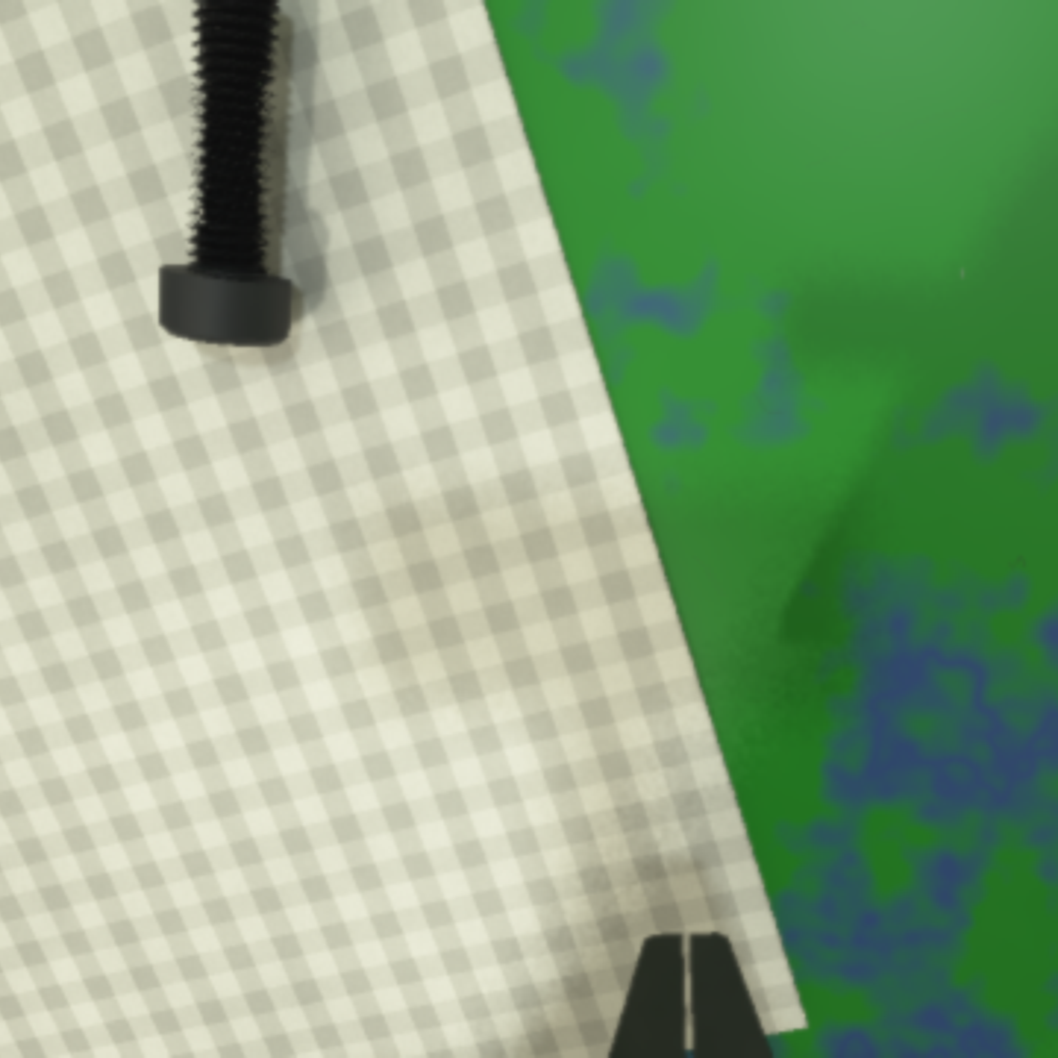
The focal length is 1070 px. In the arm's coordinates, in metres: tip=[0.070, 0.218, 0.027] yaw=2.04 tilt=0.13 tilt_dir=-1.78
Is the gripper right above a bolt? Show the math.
Bolt: at (230, 201)
Going straight down, the gripper lands at: (706, 776)
Error right in the picture ≈ -0.066 m
Error up in the picture ≈ 0.097 m
Picture right, in the arm's axes = (cos(yaw), sin(yaw)) = (cos(2.04), sin(2.04)) = (-0.452, 0.892)
Picture up, in the arm's axes = (-sin(yaw), cos(yaw)) = (-0.892, -0.452)
Move = error right × picture right + error up × picture up = -0.066 × (-0.452, 0.892) + 0.097 × (-0.892, -0.452) = (-0.057, -0.103) m
Goal = tip + move = (0.070, 0.218) + (-0.057, -0.103) = (0.013, 0.115) m
Length of the move = √((-0.057)² + (-0.103)²) = 0.118 m
Lined up (within 0.02 m)? 0.118 ≥ 0.02, so no
